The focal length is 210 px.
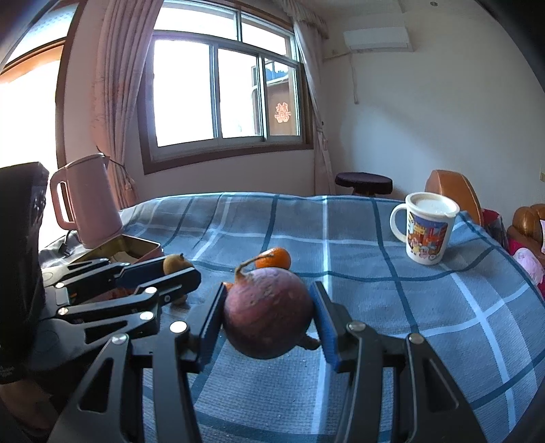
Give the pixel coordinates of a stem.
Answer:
[239,273]

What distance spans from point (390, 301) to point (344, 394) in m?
0.136

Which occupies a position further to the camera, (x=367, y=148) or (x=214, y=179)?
(x=367, y=148)

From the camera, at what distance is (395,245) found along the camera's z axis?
32.5cm

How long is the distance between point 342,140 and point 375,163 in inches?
19.65

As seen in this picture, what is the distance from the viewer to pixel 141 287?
11.5cm

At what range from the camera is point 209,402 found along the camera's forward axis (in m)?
0.122

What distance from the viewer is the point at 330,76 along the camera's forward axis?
1.986 metres

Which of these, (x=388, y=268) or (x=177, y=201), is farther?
(x=177, y=201)

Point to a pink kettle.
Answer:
[87, 201]

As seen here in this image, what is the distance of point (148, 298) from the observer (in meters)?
0.104

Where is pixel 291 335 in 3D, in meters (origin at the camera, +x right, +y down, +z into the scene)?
(0.012, 0.047, 0.089)

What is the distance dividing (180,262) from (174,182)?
4.168 ft

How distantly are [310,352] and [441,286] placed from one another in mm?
212

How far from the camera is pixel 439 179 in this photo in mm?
919

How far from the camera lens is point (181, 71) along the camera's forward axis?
107.5 centimetres

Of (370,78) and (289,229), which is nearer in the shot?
(289,229)

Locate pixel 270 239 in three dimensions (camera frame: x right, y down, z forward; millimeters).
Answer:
(8, 11, 375)

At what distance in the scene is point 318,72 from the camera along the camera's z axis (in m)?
1.804
